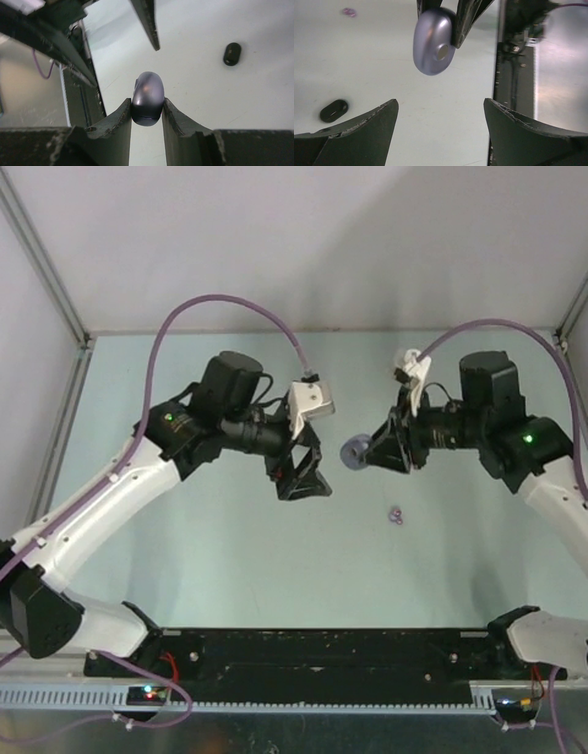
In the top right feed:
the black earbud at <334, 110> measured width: 0.039 meters
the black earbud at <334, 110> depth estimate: 0.345 meters
